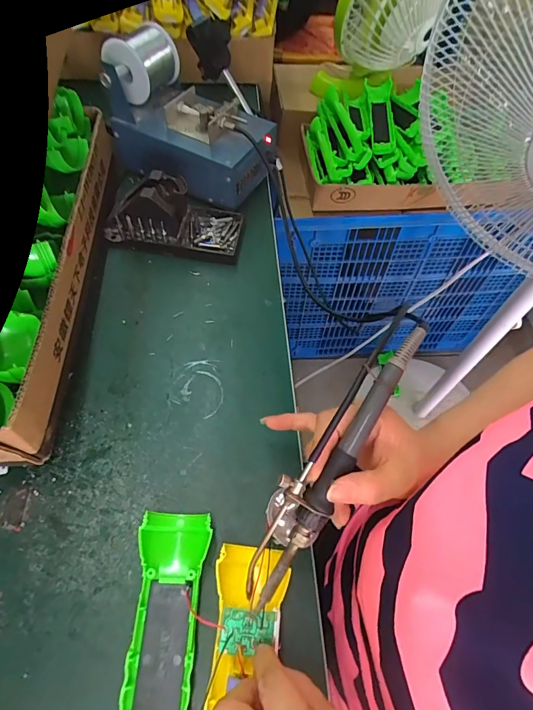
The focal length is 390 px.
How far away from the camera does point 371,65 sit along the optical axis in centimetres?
78.4

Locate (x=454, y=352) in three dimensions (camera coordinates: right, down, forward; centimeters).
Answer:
(61.7, -0.8, 127.6)

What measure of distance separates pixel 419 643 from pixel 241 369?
262 millimetres

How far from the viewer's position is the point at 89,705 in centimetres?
25.7

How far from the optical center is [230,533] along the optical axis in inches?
12.61

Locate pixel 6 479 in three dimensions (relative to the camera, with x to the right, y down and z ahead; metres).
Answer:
(-0.215, 0.103, 0.323)

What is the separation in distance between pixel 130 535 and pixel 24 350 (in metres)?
0.18

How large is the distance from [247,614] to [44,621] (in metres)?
0.14

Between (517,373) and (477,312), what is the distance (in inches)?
35.09

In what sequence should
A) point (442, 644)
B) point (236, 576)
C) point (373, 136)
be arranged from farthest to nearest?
1. point (373, 136)
2. point (236, 576)
3. point (442, 644)

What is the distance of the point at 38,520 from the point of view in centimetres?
30.9

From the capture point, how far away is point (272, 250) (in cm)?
48.0

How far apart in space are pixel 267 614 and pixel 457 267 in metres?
0.90

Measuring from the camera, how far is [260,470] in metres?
0.35

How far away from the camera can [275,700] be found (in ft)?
0.64

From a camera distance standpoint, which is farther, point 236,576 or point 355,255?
point 355,255

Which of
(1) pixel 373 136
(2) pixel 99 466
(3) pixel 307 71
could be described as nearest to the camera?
(2) pixel 99 466

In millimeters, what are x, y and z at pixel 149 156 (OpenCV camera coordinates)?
(-150, -253, 498)

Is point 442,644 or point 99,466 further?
point 99,466

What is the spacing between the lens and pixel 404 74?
824 mm

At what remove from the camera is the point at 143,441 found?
0.35 m

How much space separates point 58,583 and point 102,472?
8.3cm

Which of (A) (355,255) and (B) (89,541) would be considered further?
(A) (355,255)
